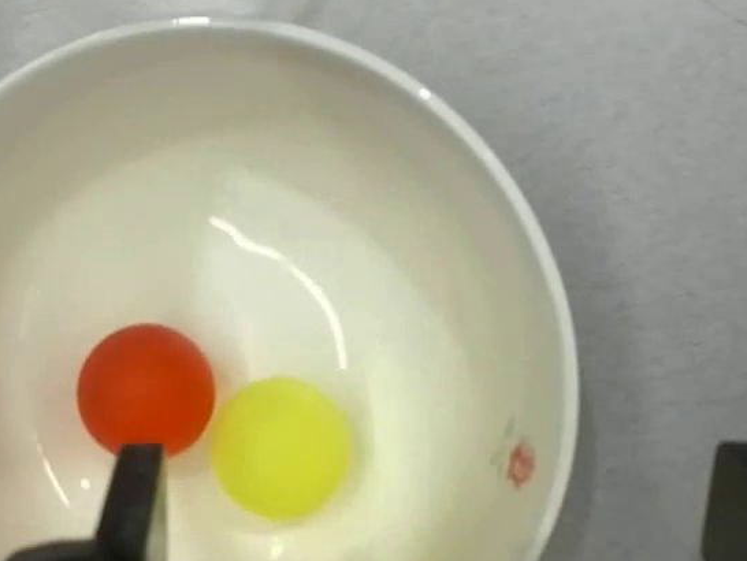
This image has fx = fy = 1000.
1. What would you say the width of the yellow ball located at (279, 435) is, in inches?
~1.6 in
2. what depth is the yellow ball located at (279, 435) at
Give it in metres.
~0.295 m
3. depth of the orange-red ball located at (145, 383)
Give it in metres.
~0.277 m
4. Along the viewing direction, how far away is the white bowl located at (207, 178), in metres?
~0.292 m
